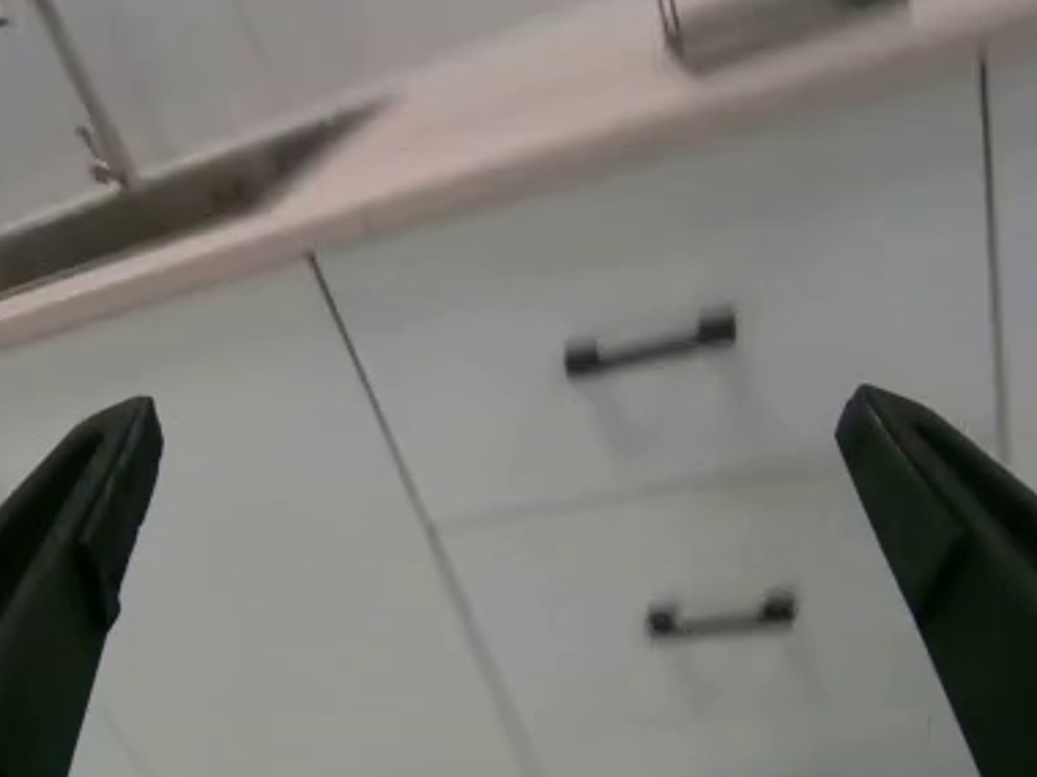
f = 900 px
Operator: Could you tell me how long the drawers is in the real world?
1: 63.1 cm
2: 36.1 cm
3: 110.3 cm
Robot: 2
